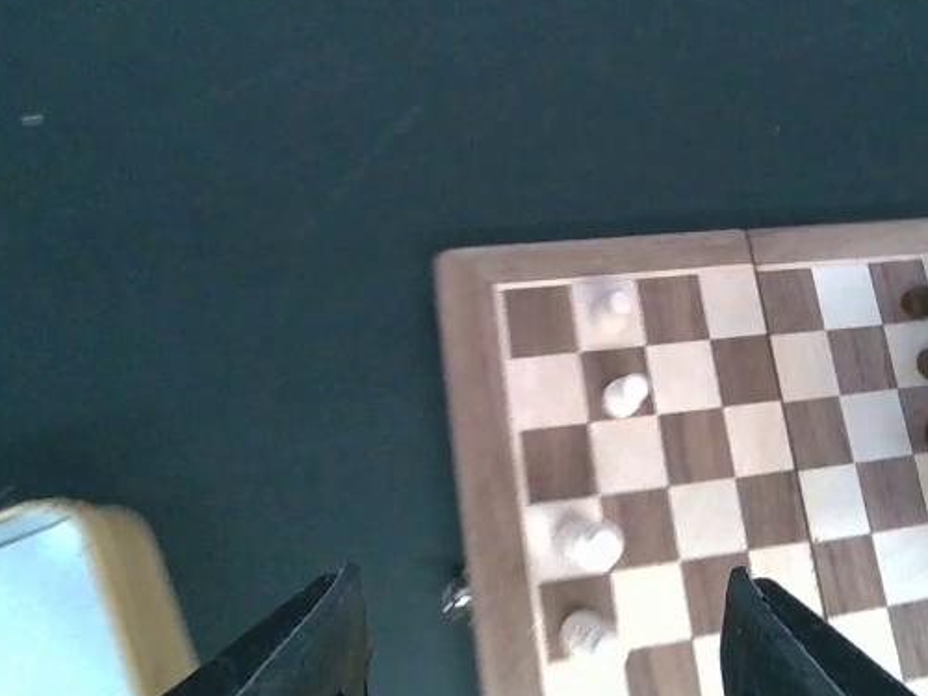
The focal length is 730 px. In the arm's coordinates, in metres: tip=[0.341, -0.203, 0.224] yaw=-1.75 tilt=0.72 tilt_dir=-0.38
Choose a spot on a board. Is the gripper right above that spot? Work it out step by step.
Board: pixel (774, 455)
Going straight down, the gripper lands at: (466, 571)
Gap right in the picture ≈ 0.130 m
Gap up in the picture ≈ 0.049 m
Picture right, in the arm's axes = (cos(yaw), sin(yaw)) = (cos(-1.75), sin(-1.75)) = (-0.178, -0.984)
Picture up, in the arm's axes = (-sin(yaw), cos(yaw)) = (0.984, -0.178)
Move = gap right × picture right + gap up × picture up = 0.130 × (-0.178, -0.984) + 0.049 × (0.984, -0.178) = (0.025, -0.137) m
New position = tip + move = (0.341, -0.203) + (0.025, -0.137) = (0.366, -0.340) m
Distance to move = √(0.025² + (-0.137)²) = 0.139 m
Lined up (within 0.02 m)? 0.139 ≥ 0.02, so no
